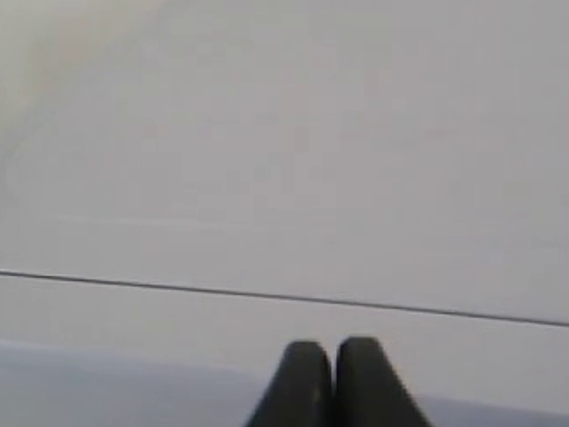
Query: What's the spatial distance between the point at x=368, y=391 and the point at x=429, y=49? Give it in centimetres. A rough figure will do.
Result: 25 centimetres
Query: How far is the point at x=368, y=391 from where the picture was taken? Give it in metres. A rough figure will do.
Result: 0.10 metres
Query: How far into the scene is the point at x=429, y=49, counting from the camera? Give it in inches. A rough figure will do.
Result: 13 inches
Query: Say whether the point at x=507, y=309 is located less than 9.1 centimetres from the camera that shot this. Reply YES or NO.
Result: NO
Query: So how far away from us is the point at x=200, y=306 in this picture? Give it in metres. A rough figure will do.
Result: 0.22 metres
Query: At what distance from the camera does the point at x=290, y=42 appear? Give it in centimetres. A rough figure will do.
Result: 36 centimetres
